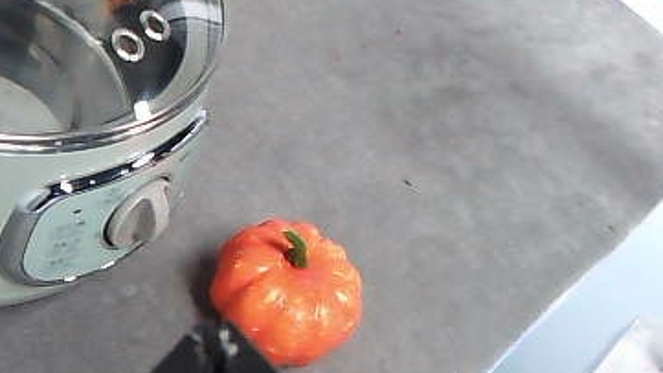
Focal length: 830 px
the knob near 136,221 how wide Somewhere near 34mm.
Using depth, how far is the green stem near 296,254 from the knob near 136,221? approx 101mm
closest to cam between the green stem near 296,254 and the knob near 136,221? Should be the knob.
